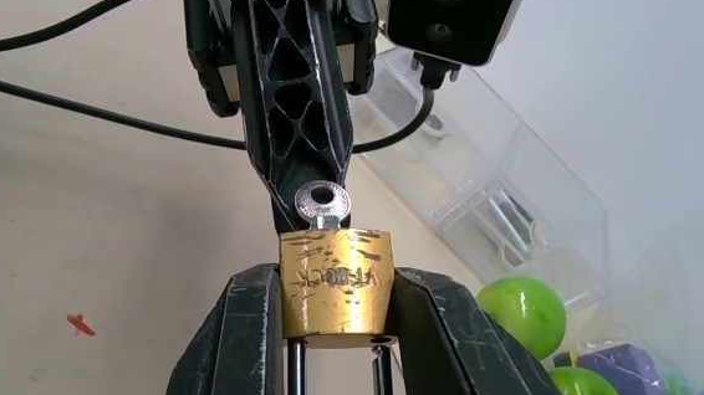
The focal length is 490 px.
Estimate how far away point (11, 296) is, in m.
0.226
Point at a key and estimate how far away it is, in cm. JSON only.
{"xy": [324, 204], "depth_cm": 11.6}
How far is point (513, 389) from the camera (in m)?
0.063
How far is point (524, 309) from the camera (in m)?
0.401
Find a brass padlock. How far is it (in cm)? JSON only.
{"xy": [336, 285], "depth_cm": 9.4}
